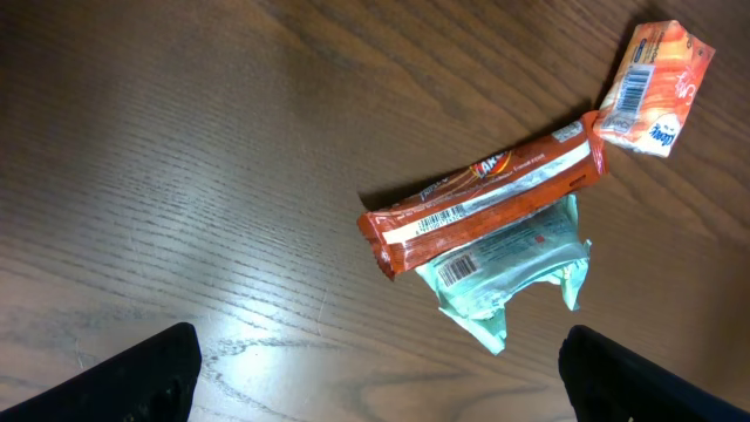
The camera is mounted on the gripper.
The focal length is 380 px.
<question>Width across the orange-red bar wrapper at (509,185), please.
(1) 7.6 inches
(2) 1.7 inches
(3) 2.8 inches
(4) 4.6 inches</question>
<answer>2</answer>
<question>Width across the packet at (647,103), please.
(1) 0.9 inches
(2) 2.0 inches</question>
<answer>2</answer>
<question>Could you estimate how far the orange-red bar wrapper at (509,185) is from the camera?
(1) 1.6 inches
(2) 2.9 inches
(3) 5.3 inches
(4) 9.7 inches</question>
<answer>4</answer>
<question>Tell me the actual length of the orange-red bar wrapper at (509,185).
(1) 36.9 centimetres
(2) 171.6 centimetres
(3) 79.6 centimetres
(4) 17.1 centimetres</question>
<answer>4</answer>
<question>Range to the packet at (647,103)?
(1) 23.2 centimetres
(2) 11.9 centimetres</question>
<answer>1</answer>
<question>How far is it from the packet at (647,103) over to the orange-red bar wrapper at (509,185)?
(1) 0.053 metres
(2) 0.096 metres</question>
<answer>2</answer>
